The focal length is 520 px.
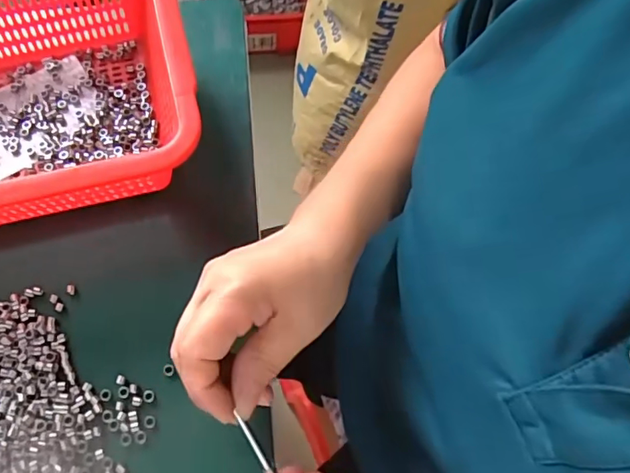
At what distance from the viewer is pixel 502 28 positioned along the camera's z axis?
0.822 ft

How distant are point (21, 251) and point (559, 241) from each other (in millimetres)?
350

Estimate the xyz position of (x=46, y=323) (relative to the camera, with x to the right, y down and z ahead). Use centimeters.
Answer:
(-19.4, 6.3, 35.7)

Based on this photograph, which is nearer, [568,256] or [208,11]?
[568,256]

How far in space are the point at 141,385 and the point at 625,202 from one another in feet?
0.97

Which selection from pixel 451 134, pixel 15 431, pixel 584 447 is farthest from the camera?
pixel 15 431

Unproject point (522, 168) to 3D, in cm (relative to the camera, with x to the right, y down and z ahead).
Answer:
(8.1, -2.9, 22.7)

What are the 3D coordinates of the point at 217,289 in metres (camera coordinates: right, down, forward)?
(-0.052, 0.027, 0.273)

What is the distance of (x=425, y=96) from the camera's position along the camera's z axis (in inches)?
14.86

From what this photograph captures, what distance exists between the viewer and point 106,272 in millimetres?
379

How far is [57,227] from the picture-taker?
377mm

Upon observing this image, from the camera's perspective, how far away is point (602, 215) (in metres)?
0.20

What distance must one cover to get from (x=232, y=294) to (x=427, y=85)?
0.22m

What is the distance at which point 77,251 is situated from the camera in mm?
377

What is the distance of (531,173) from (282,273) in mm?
124

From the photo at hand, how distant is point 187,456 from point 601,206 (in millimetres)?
277

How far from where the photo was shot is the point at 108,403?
0.35 metres

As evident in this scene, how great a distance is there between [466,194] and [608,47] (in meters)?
0.08

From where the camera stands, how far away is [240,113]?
45.1cm

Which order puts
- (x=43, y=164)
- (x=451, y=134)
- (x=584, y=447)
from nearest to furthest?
(x=584, y=447) → (x=451, y=134) → (x=43, y=164)

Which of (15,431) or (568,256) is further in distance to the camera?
(15,431)

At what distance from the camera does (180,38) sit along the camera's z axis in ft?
1.16

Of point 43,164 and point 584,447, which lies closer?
point 584,447
